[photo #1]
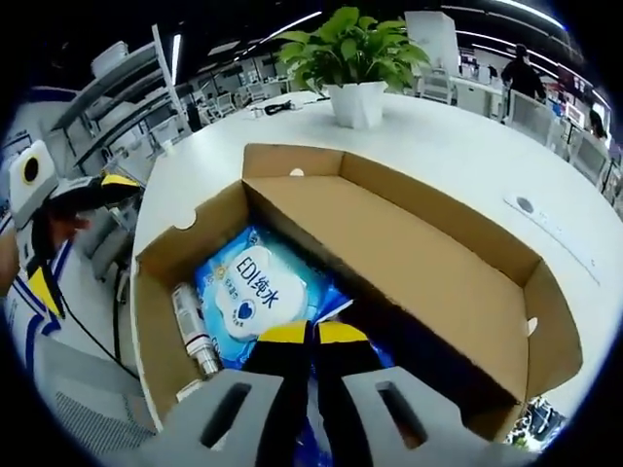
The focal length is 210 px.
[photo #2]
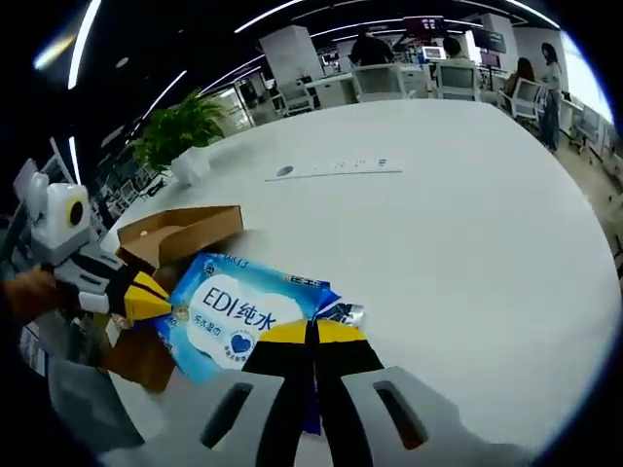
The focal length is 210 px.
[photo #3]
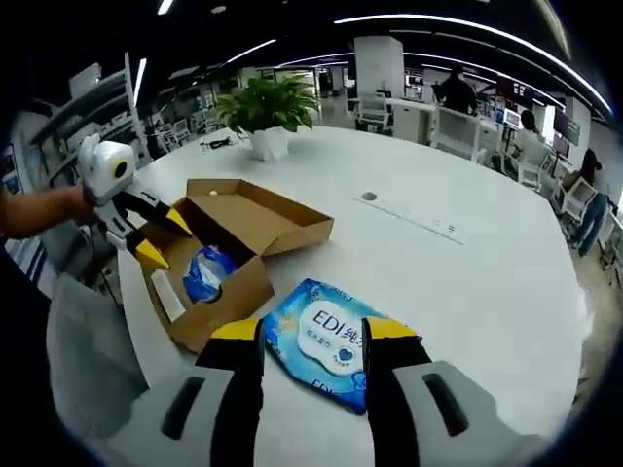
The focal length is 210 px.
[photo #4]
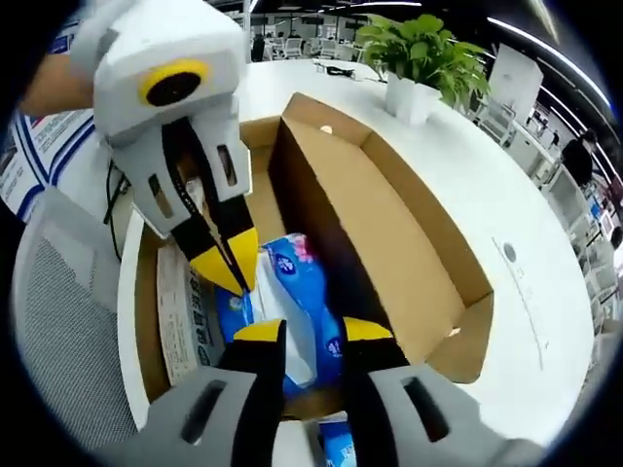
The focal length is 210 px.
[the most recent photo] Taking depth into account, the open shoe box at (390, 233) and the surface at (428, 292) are 61 mm apart.
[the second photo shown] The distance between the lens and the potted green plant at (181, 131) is 529 mm.
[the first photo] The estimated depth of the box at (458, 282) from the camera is 113 mm.
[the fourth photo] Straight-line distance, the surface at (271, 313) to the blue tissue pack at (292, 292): 22 mm.
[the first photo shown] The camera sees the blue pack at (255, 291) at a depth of 163 mm.
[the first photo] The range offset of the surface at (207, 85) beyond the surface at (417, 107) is 3739 mm.
